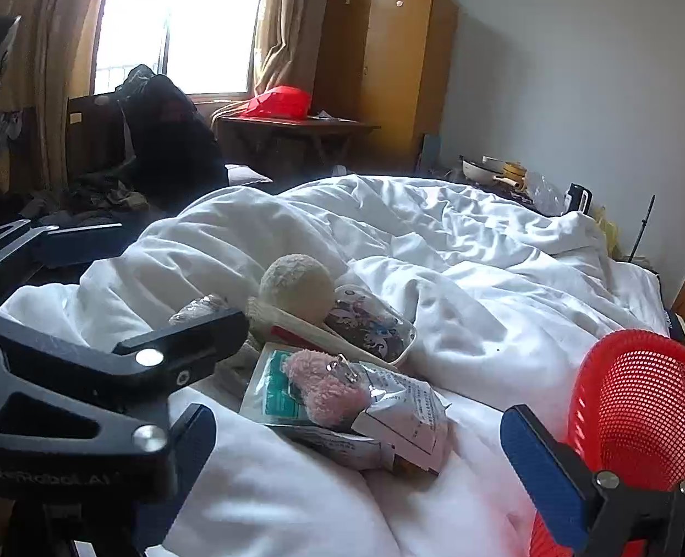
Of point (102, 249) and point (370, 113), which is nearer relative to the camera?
point (102, 249)

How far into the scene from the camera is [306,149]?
194.2cm

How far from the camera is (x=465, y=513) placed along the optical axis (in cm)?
14.8

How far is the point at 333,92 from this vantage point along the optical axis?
2273mm

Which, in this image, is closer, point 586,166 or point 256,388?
point 256,388

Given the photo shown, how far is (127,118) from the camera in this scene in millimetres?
1055

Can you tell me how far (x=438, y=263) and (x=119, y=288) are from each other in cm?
61.3

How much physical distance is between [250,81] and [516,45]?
1924mm

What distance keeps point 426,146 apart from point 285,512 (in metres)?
2.492

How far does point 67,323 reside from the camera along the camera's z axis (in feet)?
0.715

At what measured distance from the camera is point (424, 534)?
5.39 inches

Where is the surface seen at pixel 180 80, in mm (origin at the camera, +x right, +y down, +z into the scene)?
(-993, -1222, 1632)

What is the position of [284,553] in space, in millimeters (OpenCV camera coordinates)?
(-26, 113, 104)

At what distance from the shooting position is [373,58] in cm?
200.5

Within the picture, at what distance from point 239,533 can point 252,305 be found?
0.189m

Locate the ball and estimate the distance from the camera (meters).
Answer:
[297, 286], 0.278 meters

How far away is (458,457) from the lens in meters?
0.196

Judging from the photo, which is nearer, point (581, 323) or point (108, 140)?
point (581, 323)
